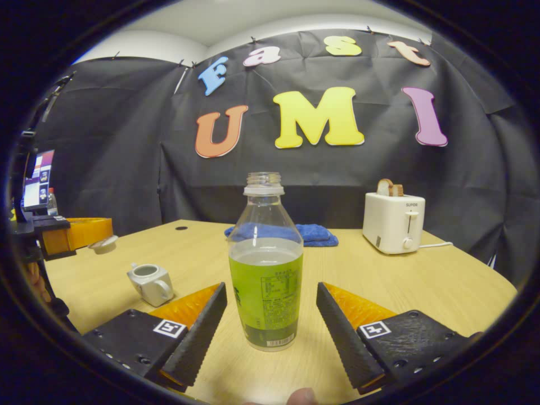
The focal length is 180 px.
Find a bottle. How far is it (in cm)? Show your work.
Pixel: (264, 238)
Endpoints: (229, 261), (302, 261)
Size in pixels = 302 - 229 = 73 px
Actual size ~ 5.6 cm
Distance from the camera = focal length * actual size / size in pixels = 180 * 5.6 / 73 = 13.8 cm
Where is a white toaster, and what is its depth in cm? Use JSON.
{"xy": [392, 212], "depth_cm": 38.0}
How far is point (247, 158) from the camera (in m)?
0.76
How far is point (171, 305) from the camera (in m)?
0.09
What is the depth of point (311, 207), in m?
0.69
